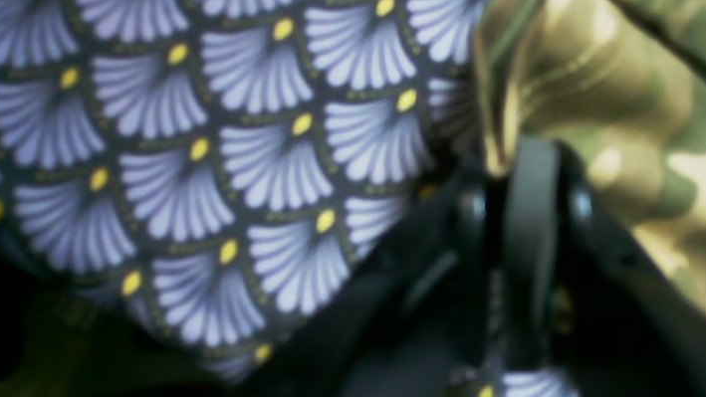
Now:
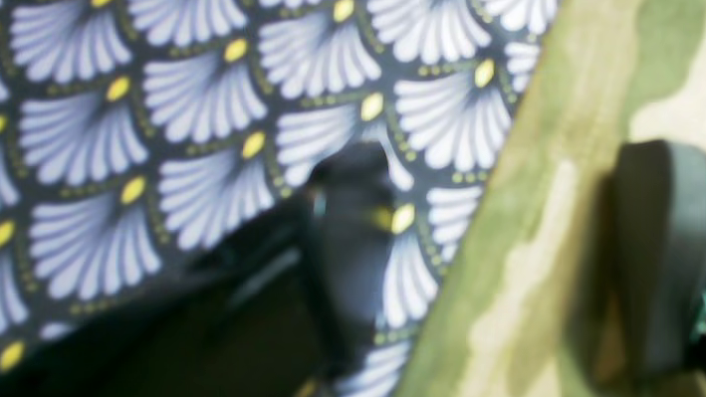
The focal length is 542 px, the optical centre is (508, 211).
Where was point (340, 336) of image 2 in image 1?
on the gripper
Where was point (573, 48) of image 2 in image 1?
out of view
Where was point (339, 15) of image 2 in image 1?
out of view
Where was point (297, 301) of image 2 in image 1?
on the gripper
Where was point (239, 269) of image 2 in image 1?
on the gripper
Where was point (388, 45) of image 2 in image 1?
out of view
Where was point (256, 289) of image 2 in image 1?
on the gripper
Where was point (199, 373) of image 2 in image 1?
on the gripper
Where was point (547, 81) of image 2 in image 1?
out of view
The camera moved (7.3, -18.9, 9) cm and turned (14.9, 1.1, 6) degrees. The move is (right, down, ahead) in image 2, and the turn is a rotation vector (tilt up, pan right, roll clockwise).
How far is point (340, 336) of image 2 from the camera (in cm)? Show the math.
Same point in image 1: it moves with the camera, so can't triangulate
Depth ~ 9.2 cm
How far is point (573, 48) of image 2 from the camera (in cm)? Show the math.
Same point in image 1: out of view, so can't triangulate
Depth ~ 13.4 cm
